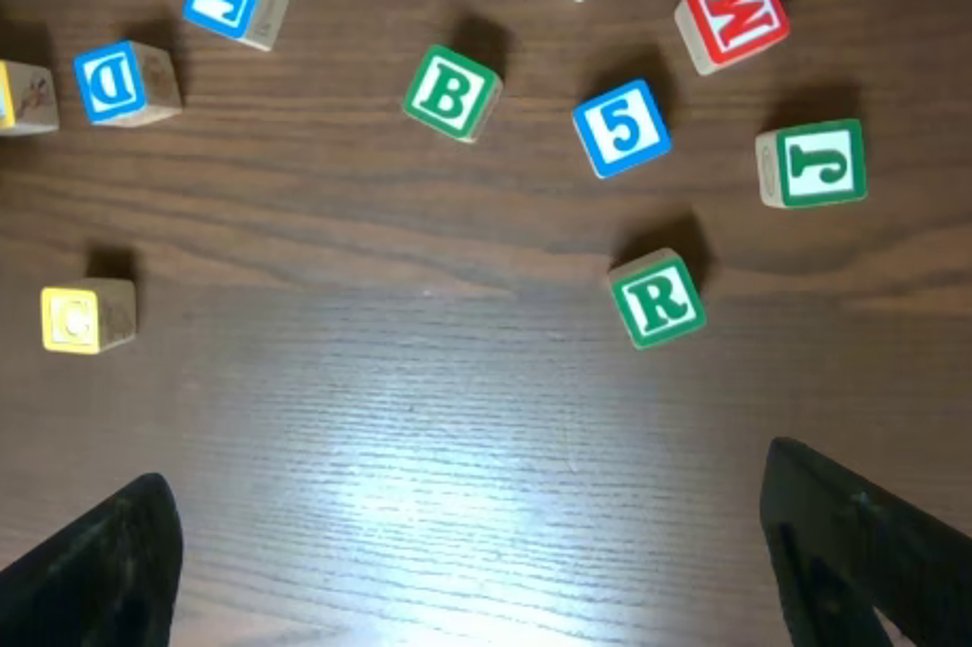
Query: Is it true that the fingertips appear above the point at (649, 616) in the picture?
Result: yes
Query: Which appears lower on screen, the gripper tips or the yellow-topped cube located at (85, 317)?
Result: the gripper tips
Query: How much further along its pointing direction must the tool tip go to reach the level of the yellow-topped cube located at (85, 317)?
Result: 20.8 cm
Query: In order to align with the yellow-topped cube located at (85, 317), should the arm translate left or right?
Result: left
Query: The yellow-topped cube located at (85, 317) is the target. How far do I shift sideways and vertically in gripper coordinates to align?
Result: left 17.1 cm, down 8.6 cm
